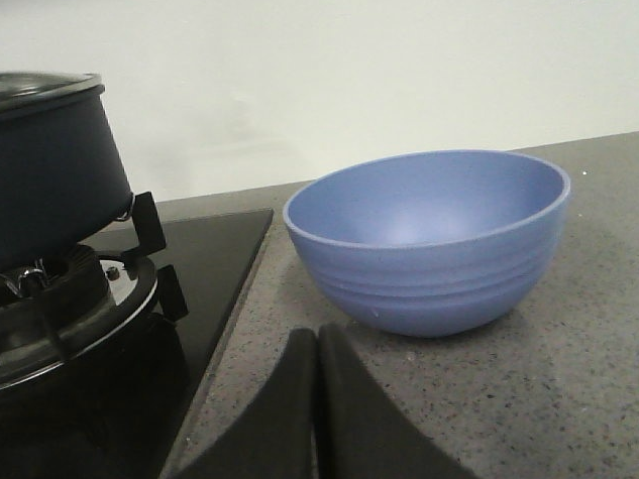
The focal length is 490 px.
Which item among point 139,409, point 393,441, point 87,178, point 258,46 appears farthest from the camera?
point 258,46

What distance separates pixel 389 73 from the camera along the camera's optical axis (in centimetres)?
55.6

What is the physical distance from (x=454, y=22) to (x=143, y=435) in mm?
501

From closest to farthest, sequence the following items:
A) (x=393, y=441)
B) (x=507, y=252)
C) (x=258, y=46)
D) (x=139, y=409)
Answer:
(x=393, y=441)
(x=507, y=252)
(x=139, y=409)
(x=258, y=46)

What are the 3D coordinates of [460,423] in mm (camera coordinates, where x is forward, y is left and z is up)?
(210, -59, -77)

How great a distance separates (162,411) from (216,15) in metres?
0.438

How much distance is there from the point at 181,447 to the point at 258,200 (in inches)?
14.03

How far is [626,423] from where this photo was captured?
0.196 m

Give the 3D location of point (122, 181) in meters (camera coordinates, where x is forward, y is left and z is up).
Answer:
(0.357, 0.141, 0.042)

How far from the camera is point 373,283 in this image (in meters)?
0.221

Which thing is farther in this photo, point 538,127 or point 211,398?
point 538,127

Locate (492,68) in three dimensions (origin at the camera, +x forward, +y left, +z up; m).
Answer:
(0.554, -0.194, 0.193)

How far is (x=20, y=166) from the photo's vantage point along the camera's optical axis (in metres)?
0.275

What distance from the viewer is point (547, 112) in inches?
22.54

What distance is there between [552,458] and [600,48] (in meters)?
0.513

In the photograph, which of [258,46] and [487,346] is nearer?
[487,346]

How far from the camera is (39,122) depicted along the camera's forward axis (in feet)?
0.915

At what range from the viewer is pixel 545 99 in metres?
0.567

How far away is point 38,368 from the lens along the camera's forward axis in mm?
289

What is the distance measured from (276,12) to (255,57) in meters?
0.052

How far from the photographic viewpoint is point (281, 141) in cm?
58.7

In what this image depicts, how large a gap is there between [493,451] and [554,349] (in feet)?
0.240
